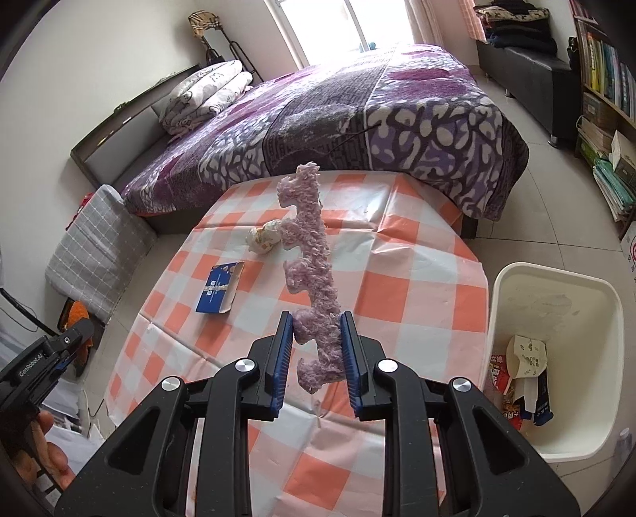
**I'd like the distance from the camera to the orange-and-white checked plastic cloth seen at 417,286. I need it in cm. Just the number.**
26.7

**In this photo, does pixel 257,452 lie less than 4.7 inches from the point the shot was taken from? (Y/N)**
N

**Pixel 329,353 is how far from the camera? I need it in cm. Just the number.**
11.4

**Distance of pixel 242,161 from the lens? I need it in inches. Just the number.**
23.5

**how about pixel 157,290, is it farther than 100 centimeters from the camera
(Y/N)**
N

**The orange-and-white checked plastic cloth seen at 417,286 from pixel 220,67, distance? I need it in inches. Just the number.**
81.6

